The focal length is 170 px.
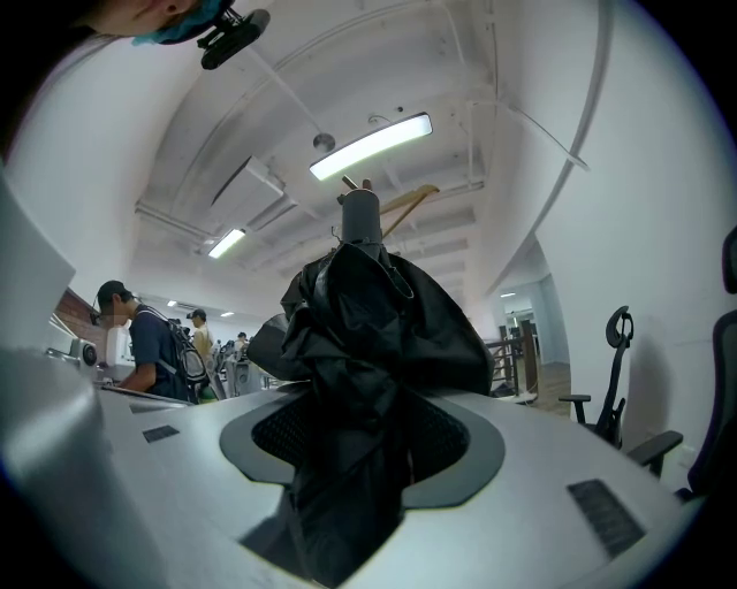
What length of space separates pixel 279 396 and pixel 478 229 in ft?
14.827

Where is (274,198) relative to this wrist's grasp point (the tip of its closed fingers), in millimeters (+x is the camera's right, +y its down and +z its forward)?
(-1046, -1151, 1586)

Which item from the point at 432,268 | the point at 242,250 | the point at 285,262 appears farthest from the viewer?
the point at 432,268

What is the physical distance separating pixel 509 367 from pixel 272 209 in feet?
14.605

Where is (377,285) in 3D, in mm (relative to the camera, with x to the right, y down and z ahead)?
(6, -5, 96)

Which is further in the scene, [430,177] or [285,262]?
[285,262]

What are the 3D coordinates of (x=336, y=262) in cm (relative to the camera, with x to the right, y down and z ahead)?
(-1.7, -1.8, 9.7)

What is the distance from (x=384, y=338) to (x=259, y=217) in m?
2.559

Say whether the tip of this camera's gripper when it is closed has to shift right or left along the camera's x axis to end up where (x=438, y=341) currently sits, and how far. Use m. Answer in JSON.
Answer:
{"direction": "right", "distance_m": 0.048}

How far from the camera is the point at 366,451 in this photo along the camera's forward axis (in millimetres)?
83

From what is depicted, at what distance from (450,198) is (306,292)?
355.7 centimetres

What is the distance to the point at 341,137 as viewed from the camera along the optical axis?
4.813ft

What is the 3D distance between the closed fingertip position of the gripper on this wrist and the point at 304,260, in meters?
4.421

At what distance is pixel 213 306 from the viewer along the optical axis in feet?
10.893

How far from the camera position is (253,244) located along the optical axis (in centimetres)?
334.3

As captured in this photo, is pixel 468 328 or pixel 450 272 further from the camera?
pixel 450 272

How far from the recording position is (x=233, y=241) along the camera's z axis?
228.1 centimetres

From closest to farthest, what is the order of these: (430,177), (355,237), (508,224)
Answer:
(355,237) → (508,224) → (430,177)

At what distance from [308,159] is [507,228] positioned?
9.423 feet

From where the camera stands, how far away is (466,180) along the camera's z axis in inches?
88.68

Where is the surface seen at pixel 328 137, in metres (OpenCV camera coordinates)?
(-0.333, -1.367, 1.183)

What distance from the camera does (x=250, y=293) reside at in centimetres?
404.3

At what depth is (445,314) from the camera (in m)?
0.098

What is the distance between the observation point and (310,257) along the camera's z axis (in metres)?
4.027

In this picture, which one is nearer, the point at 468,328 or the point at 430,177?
the point at 468,328

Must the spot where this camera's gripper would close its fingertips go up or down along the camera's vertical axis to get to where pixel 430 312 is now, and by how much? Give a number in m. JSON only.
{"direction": "up", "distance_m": 0.043}

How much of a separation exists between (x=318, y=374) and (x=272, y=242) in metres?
4.036
